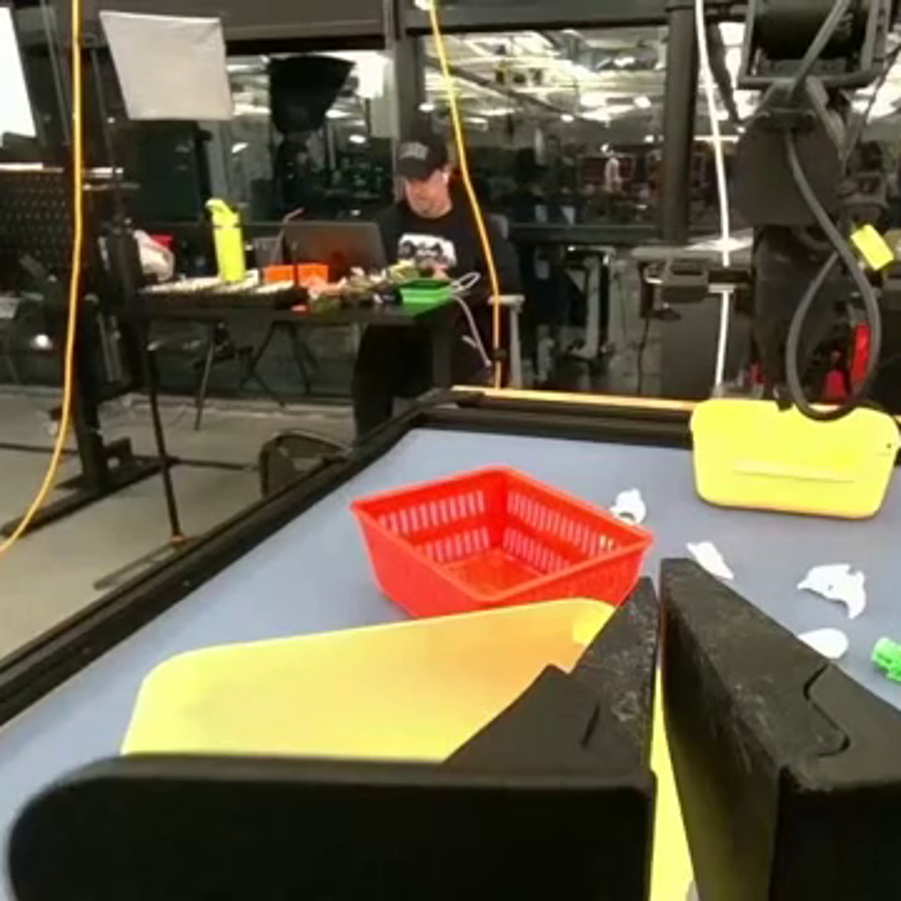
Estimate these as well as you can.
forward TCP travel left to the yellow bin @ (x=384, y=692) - 18 centimetres
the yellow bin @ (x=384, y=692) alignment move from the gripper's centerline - 8 centimetres left; 15 centimetres down
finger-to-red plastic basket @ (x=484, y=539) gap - 44 centimetres
